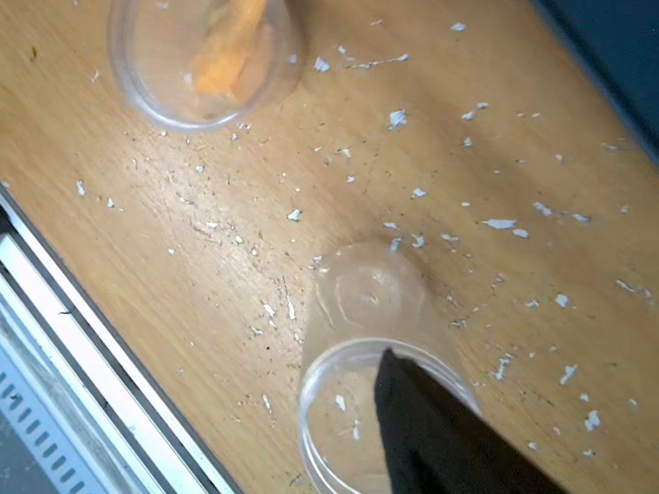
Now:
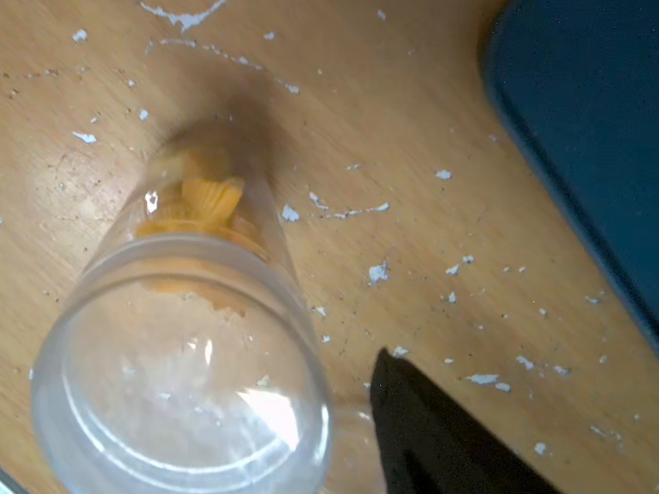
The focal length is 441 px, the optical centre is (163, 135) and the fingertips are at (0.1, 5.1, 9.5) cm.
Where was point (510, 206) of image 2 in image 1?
[522, 54]
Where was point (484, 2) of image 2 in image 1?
out of view
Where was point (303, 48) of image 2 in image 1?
out of view
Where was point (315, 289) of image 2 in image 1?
[342, 133]
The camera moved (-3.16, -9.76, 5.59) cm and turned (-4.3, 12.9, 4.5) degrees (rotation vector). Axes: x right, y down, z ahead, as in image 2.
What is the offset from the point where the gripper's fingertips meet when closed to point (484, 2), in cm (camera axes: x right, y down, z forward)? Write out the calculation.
Match in image 1: out of view, so can't triangulate
Depth ≈ 18.2 cm
Right of the camera ≈ 13.3 cm
Down from the camera ≈ -5.1 cm
From the fingertips = (right, down, depth) - fingertips = (13.3, -5.1, 18.2) - (0.1, 5.1, 9.5) = (13.2, -10.2, 8.7) cm
Between the fingers? no
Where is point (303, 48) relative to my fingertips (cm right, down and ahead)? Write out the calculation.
Match in image 1: out of view, so can't triangulate
Depth ≈ 19.5 cm
Right of the camera ≈ 6.2 cm
Down from the camera ≈ -3.6 cm
From the fingertips = (right, down, depth) - fingertips = (6.2, -3.6, 19.5) - (0.1, 5.1, 9.5) = (6.1, -8.7, 10.0) cm
Between the fingers? no
